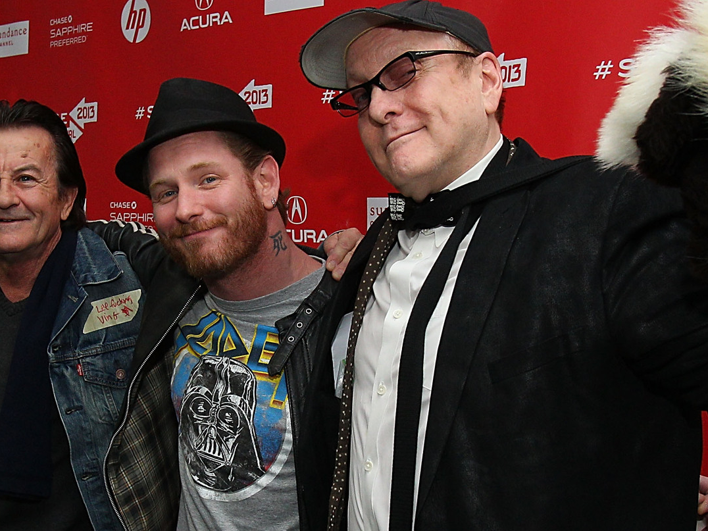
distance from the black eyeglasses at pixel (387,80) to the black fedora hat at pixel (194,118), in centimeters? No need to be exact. Roughly 34 centimeters.
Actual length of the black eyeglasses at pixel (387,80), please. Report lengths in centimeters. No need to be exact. Roughly 18 centimeters.
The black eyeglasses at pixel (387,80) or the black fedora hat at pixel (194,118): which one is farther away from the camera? The black fedora hat.
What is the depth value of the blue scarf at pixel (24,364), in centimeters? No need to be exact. Roughly 142 centimeters.
